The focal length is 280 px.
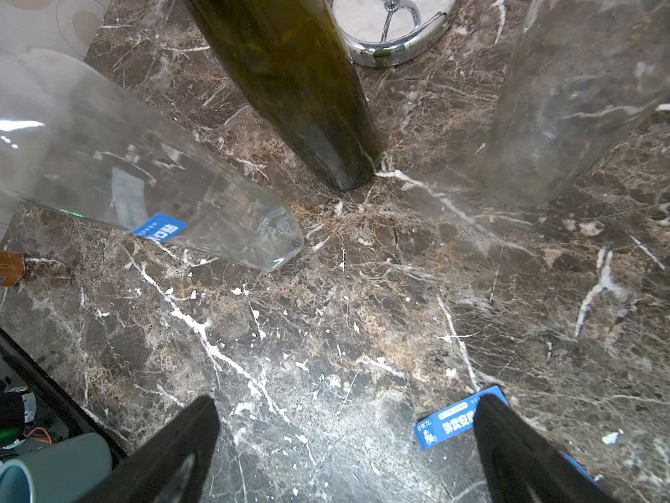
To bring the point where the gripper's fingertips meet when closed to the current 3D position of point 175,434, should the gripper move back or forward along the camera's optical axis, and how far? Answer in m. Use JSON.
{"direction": "back", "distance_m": 0.019}

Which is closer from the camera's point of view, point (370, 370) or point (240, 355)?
point (370, 370)

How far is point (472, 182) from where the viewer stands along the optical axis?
0.858 ft

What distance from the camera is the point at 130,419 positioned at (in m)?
0.351

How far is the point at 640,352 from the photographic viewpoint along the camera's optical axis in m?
0.199

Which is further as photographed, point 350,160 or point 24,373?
point 24,373

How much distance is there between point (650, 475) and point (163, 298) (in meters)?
0.480

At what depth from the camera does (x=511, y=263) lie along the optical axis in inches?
9.39

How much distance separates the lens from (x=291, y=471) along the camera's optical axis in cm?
27.3

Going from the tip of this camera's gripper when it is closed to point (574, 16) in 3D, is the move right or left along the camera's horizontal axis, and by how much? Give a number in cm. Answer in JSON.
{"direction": "right", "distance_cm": 9.5}

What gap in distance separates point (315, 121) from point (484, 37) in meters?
0.223

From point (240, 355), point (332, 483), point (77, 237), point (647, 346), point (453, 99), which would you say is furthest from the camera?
point (77, 237)

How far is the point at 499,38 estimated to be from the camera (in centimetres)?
27.5

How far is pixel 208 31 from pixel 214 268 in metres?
0.250

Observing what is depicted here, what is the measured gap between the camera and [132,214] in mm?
160

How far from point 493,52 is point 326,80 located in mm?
213

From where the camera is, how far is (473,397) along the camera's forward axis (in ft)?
0.757

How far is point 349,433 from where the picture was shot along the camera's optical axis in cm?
26.1

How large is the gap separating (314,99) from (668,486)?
0.339m

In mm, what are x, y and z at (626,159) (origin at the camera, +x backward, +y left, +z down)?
(-222, -241, -71)

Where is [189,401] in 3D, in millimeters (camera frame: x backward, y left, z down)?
(-327, 164, 158)

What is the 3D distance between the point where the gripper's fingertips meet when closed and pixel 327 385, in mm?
194

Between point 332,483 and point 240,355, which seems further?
point 240,355

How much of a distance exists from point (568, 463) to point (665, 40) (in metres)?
0.138

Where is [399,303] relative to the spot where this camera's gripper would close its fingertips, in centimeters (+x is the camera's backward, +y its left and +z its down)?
(-17.0, -5.7, -0.4)

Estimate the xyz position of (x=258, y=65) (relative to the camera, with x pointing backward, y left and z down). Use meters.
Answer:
(-0.153, 0.041, -0.094)

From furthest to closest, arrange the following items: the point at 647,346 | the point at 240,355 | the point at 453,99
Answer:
the point at 240,355, the point at 453,99, the point at 647,346
